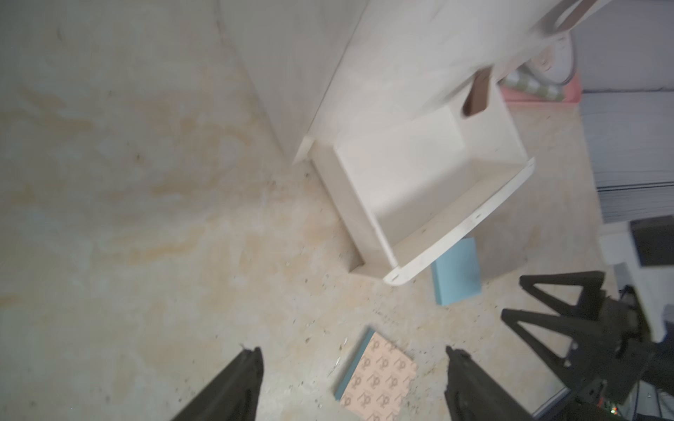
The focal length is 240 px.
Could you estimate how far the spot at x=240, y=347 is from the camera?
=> 0.223 m
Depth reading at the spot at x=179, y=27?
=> 0.232 m
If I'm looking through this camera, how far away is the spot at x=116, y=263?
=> 0.195 m
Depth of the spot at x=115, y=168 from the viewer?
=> 0.202 m
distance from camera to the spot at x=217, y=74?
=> 0.241 m
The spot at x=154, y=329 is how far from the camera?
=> 0.200 m
